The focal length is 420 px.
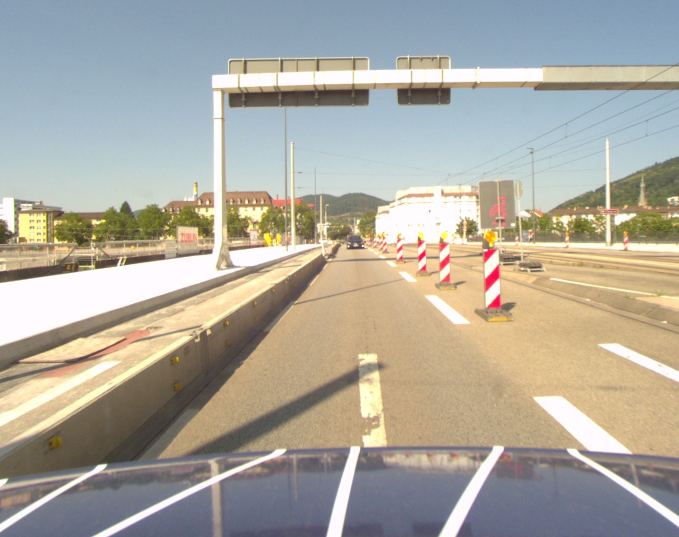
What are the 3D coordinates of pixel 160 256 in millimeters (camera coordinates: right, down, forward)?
(-9753, -734, 23548)

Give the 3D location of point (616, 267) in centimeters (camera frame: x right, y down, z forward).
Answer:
(961, -6, 1431)

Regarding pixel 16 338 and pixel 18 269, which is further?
pixel 18 269

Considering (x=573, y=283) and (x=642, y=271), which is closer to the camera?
(x=573, y=283)

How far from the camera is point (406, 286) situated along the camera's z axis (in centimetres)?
1241

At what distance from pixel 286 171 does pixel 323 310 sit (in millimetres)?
26436

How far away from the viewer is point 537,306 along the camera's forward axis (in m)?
8.72

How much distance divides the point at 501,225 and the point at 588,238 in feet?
126

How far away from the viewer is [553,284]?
1068 centimetres

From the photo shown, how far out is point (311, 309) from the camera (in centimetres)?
940

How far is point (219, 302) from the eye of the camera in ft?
35.8

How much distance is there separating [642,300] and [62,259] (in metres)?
17.7

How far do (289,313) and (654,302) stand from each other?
7.02 meters

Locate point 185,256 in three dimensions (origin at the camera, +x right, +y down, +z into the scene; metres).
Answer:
(-9.54, -0.82, 26.71)

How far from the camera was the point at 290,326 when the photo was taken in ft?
25.8

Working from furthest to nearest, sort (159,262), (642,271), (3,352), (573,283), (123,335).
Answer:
(159,262), (642,271), (573,283), (123,335), (3,352)

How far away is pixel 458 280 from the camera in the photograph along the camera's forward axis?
44.0ft

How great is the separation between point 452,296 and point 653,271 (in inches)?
289

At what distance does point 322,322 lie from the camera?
808cm

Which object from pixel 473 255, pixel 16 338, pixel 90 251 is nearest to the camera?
pixel 16 338

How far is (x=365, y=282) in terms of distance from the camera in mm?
13877

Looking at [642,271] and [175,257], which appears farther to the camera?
[175,257]

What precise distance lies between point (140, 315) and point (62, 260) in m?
8.94
